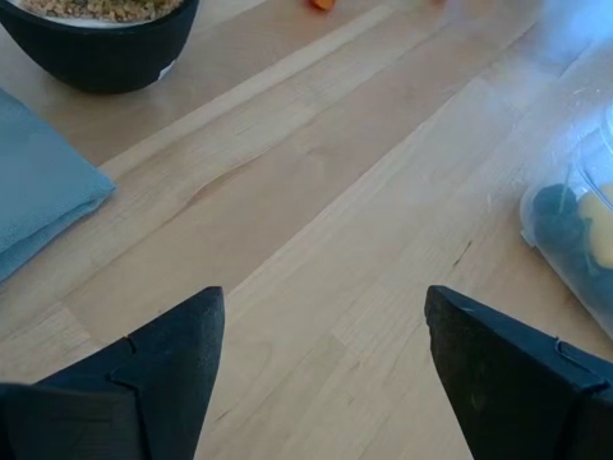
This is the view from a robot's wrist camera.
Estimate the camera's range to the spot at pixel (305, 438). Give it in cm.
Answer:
Roughly 18.8 centimetres
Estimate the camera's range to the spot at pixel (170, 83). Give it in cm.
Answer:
Roughly 25.2 centimetres
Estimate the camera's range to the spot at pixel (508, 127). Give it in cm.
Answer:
Roughly 33.0 centimetres
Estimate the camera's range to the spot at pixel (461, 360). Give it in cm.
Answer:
Roughly 8.6 centimetres
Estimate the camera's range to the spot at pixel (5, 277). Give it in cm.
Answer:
Roughly 17.6 centimetres
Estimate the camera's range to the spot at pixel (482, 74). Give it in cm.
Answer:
Roughly 34.9 centimetres
